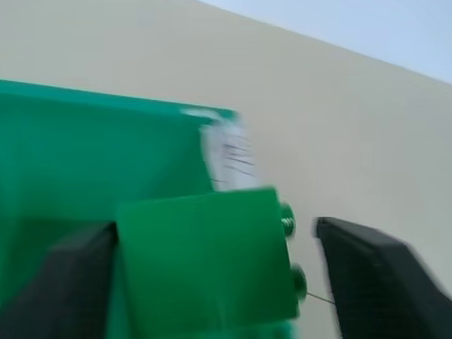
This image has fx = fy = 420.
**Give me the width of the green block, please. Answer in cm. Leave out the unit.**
3.6

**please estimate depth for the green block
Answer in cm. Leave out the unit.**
9.3

